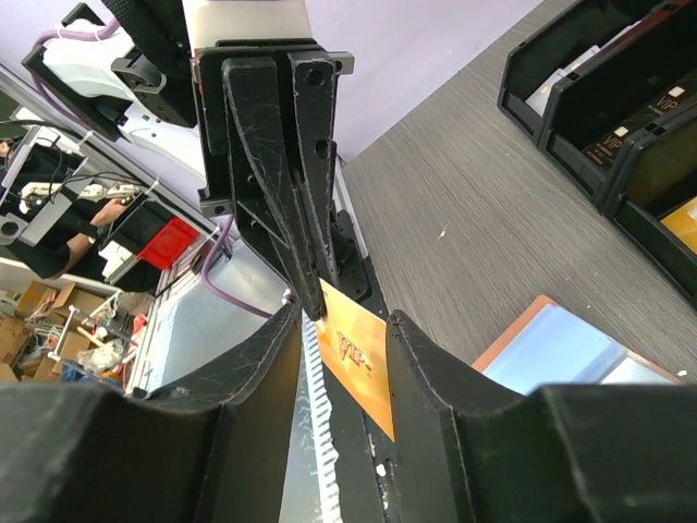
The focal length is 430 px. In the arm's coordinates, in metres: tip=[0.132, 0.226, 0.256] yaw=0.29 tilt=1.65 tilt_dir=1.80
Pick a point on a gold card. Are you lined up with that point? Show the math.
Gold card: at (352, 338)
Going straight down, the gripper lands at: (569, 493)
Error right in the picture ≈ -0.018 m
Error up in the picture ≈ 0.013 m
Picture right, in the arm's axes = (cos(yaw), sin(yaw)) = (cos(0.29), sin(0.29)) = (0.958, 0.286)
Picture up, in the arm's axes = (-sin(yaw), cos(yaw)) = (-0.286, 0.958)
Move = error right · picture right + error up · picture up = -0.018 · (0.958, 0.286) + 0.013 · (-0.286, 0.958) = (-0.021, 0.007) m
Goal = tip + move = (0.132, 0.226) + (-0.021, 0.007) = (0.111, 0.233) m
Distance to move = √((-0.021)² + 0.007²) = 0.022 m
Lined up (within 0.02 m)? 0.022 ≥ 0.02, so no
